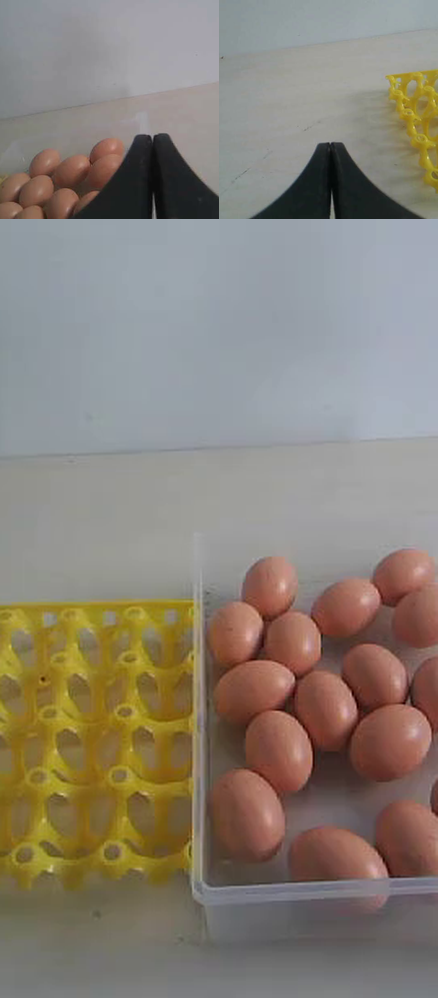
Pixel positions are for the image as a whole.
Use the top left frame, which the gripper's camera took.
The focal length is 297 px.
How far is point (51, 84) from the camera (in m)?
0.716
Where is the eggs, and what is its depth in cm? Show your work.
Location: (71, 169)
Opposite edges: (62, 161), (78, 182)
Apparent size = √((78 − 62)² + (182 − 161)²) = 26 px
True size ≈ 4.0 cm
Distance = focal length × true size ÷ apparent size = 297 × 4.0 ÷ 26 = 45.7 cm
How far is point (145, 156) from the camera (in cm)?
9.6
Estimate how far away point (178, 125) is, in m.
0.576
